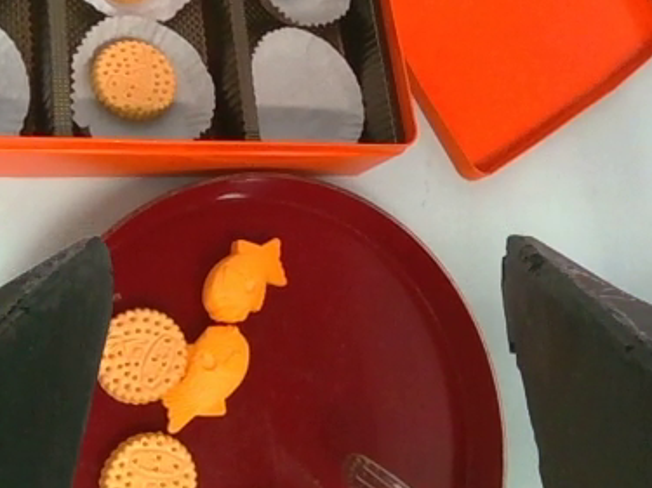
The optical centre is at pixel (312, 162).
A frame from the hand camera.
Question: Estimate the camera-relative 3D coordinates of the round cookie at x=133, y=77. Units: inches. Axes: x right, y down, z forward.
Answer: (-4.1, -1.9, 16.9)

